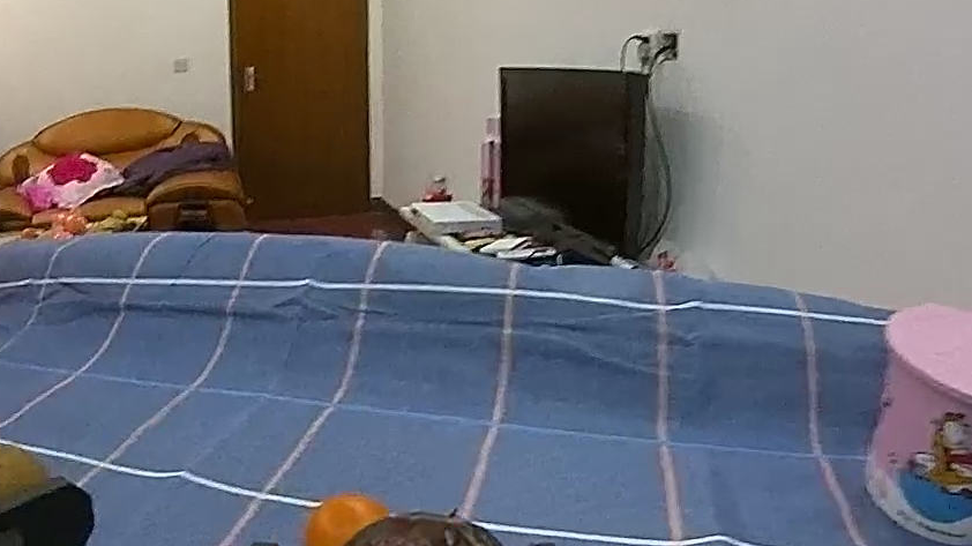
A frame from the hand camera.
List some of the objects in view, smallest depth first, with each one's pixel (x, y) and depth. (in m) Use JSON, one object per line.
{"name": "black flat-screen television", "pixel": [573, 147], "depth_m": 1.736}
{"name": "pink floral pillow", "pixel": [72, 179], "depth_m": 3.250}

